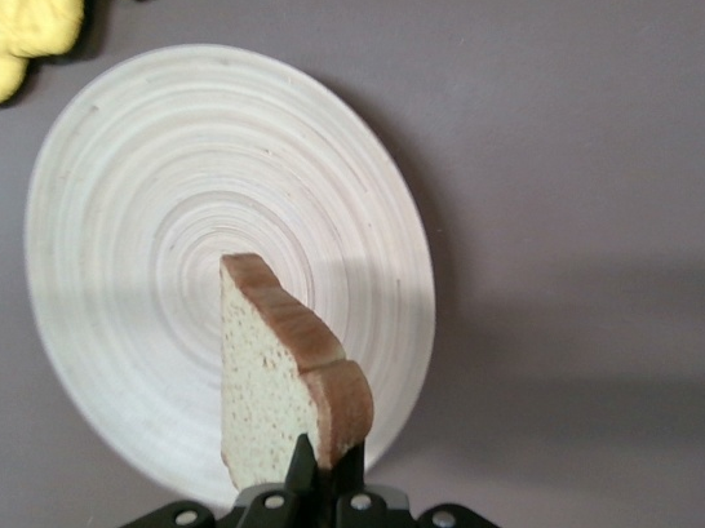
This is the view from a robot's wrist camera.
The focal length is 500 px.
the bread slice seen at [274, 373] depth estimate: 16.5cm
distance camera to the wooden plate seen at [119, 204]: 33.9cm
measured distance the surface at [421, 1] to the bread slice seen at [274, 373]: 22.5cm
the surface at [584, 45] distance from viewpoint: 25.5cm
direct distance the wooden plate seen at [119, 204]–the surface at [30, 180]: 11.1cm
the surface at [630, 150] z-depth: 25.4cm
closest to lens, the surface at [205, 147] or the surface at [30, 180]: the surface at [205, 147]
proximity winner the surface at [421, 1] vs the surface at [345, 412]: the surface at [345, 412]
